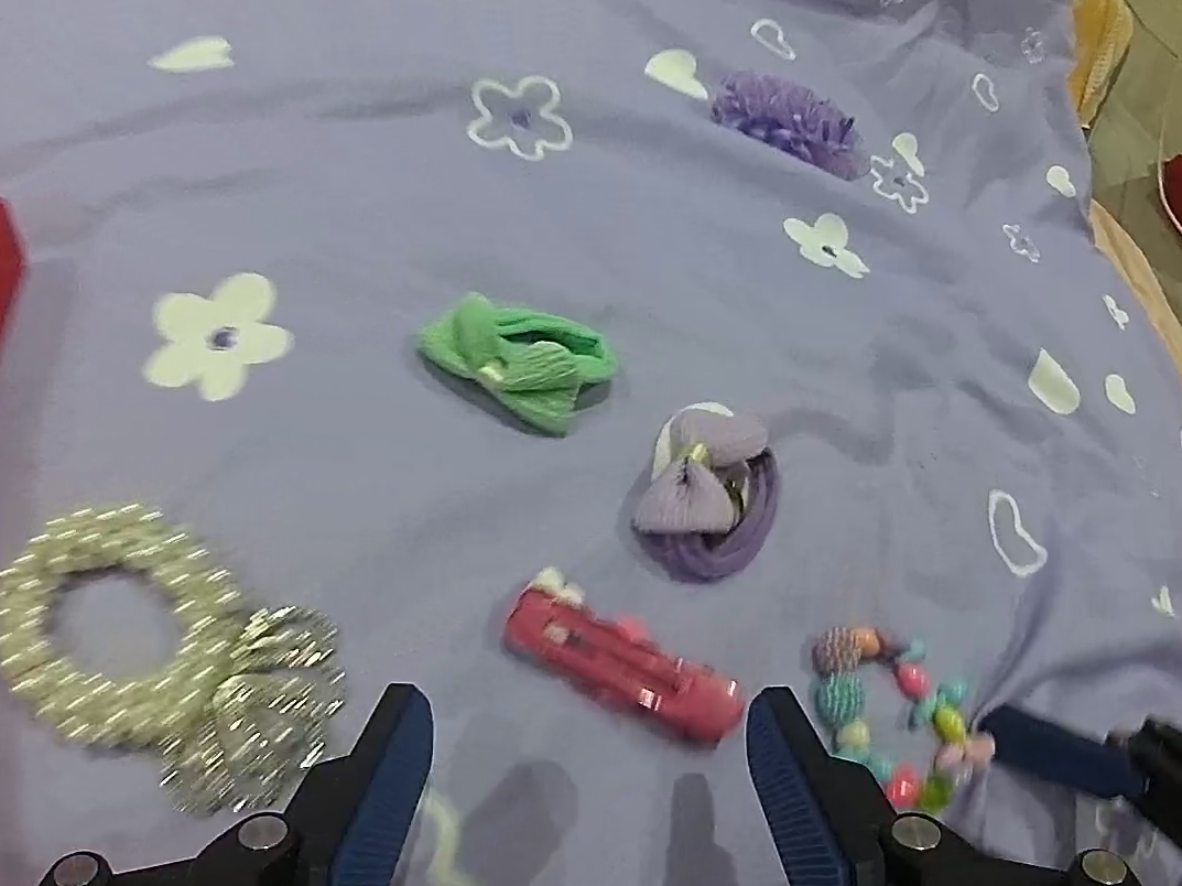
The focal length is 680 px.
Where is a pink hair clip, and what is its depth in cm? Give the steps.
Location: (620, 665)
Edge pixels: (602, 703), (645, 630)
Apparent size = sqrt((645 - 602)^2 + (703 - 630)^2) = 85 px
Actual size ≈ 2.0 cm
Distance = focal length * actual size / apparent size = 680 * 2.0 / 85 = 16.0 cm
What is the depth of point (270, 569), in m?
0.145
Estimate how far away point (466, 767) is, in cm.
14.0
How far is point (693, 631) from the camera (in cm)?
17.4
